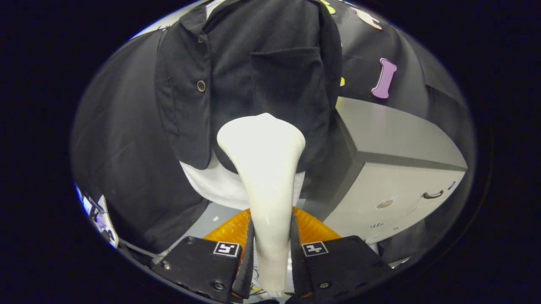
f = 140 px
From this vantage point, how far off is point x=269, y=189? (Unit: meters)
Roughly 0.115 meters.

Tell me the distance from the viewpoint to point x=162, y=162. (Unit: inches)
I'd estimate 27.1 inches.

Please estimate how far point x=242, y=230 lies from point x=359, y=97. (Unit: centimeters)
Around 72.9 centimeters, point to point.

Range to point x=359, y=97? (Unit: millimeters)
515 millimeters.

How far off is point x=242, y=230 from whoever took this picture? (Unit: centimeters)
8.9 centimeters, roughly.

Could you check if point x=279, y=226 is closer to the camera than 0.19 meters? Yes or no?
Yes

